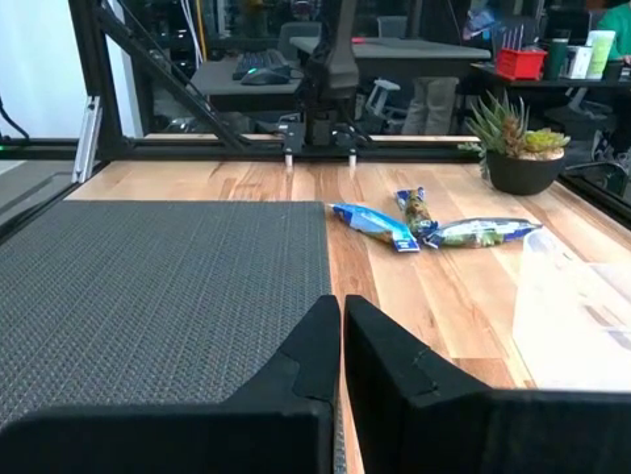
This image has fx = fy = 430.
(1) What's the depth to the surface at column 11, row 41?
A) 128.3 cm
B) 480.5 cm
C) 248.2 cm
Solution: C
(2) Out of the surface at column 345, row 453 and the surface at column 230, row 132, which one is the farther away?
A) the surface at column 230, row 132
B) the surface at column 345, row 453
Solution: A
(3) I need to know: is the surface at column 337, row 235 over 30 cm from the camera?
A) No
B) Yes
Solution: B
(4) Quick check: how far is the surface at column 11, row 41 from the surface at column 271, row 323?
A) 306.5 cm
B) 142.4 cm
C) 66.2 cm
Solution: A
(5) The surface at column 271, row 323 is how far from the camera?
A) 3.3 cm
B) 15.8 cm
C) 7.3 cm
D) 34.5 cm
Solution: D
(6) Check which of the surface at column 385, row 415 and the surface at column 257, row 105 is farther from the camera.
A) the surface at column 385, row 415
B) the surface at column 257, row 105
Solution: B
